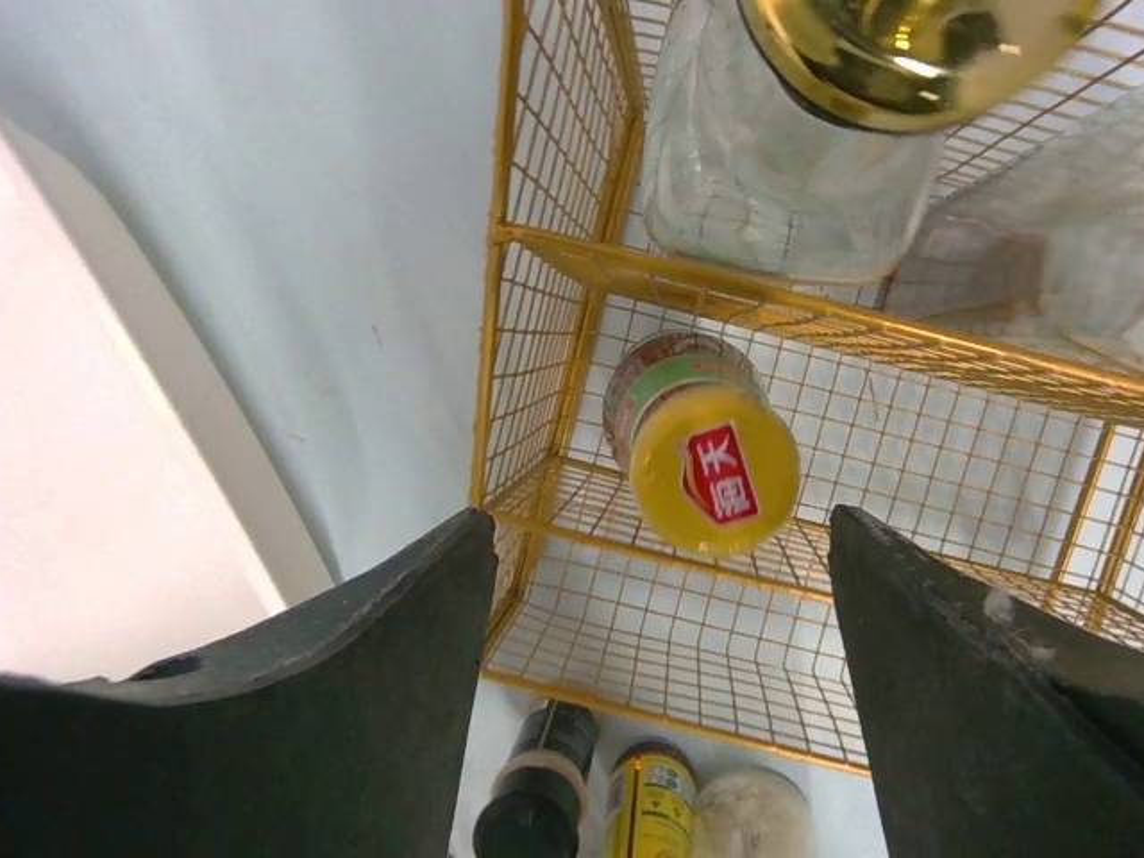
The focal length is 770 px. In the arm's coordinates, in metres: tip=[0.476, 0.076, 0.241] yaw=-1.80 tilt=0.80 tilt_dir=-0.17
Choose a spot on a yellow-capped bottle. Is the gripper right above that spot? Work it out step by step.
Yellow-capped bottle: at (703, 442)
Where the gripper would land: (661, 520)
Offset right in the picture ≈ 0.009 m
Offset up in the picture ≈ 0.015 m
Picture right, in the arm's axes = (cos(yaw), sin(yaw)) = (cos(-1.80), sin(-1.80)) = (-0.227, -0.974)
Picture up, in the arm's axes = (-sin(yaw), cos(yaw)) = (0.974, -0.227)
Move = offset right × picture right + offset up × picture up = 0.009 × (-0.227, -0.974) + 0.015 × (0.974, -0.227) = (0.013, -0.012) m
Target = tip + move = (0.476, 0.076) + (0.013, -0.012) = (0.489, 0.064) m
Length of the move = √(0.013² + (-0.012)²) = 0.018 m
Lined up (within 0.02 m)? 0.018 < 0.02, so yes
